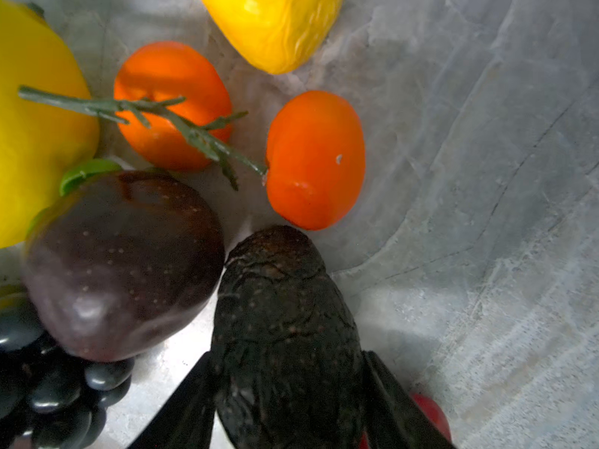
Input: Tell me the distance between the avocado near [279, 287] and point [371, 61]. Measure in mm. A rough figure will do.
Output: 93 mm
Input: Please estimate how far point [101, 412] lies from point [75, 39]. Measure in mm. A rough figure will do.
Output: 161 mm
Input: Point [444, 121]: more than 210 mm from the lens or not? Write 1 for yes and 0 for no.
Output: 0
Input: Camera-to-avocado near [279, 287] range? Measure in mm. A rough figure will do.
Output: 78 mm
